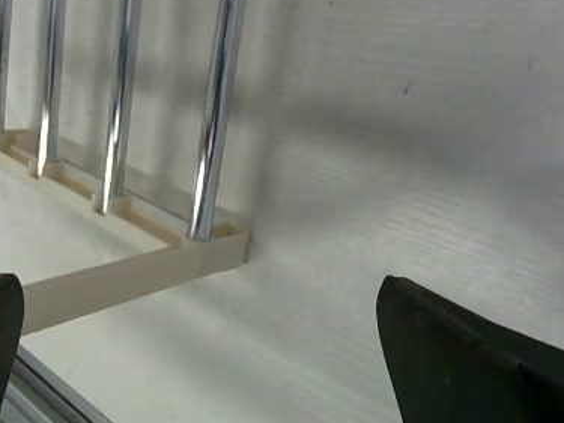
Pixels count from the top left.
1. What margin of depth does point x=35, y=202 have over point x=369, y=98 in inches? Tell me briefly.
Looks like 5.8in.
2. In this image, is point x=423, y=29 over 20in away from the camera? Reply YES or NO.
NO
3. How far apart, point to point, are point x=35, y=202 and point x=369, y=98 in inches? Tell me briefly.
Roughly 9.5in in a straight line.
